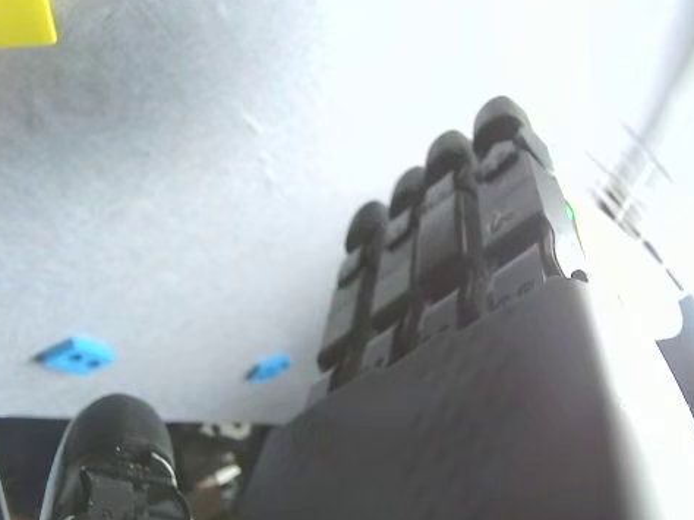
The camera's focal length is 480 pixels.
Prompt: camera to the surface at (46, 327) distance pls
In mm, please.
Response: Depth: 297 mm.

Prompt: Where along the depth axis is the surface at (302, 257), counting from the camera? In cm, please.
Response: That's 37.4 cm.

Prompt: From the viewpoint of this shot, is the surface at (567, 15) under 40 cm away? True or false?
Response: True.

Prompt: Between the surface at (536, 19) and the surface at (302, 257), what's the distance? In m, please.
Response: Around 0.219 m, point to point.

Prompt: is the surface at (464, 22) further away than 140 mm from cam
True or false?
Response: True.

